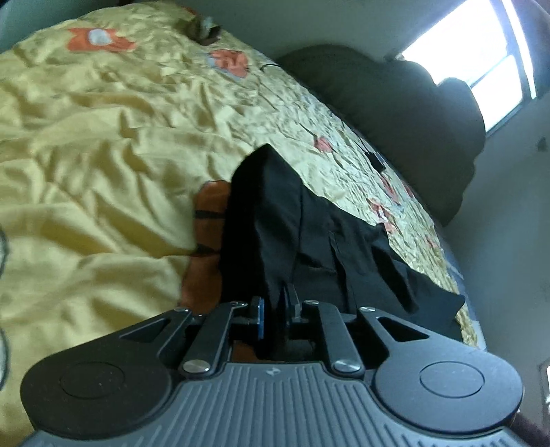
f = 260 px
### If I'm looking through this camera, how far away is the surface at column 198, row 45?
36.7 centimeters.

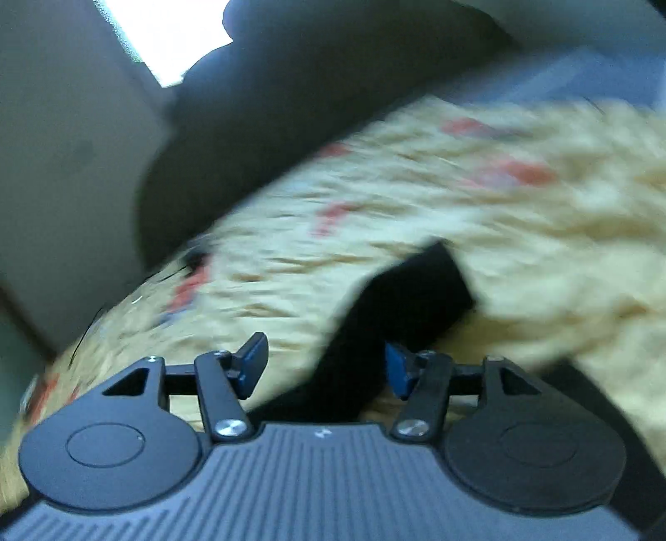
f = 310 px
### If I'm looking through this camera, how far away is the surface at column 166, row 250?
106.4 centimeters.

